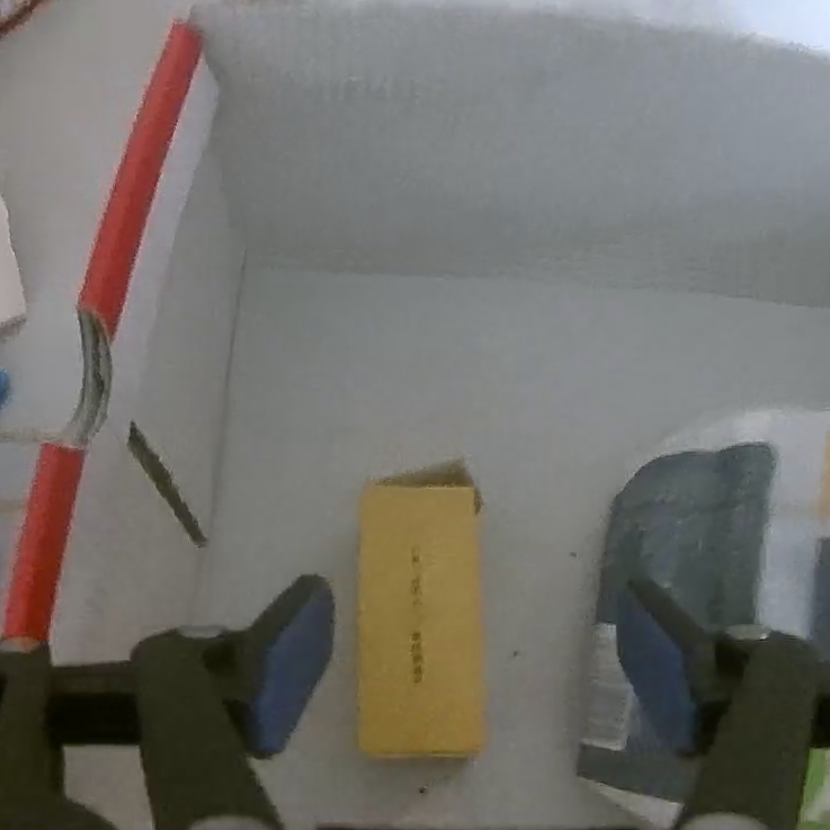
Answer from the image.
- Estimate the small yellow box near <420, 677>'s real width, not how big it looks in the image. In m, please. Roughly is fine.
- around 0.03 m
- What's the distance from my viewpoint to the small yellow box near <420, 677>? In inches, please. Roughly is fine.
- around 8 in
